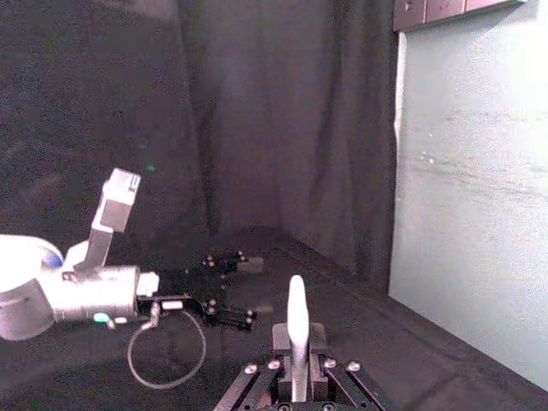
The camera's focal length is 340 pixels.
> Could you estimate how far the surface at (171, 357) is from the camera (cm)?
Estimated at 44.5 cm.
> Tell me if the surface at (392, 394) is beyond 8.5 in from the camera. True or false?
True
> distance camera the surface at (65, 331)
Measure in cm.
50.0 cm or so.
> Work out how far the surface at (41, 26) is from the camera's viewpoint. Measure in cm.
Depth: 57.9 cm.
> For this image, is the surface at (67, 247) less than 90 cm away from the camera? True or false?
True
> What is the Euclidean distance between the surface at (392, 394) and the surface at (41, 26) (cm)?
77.3 cm
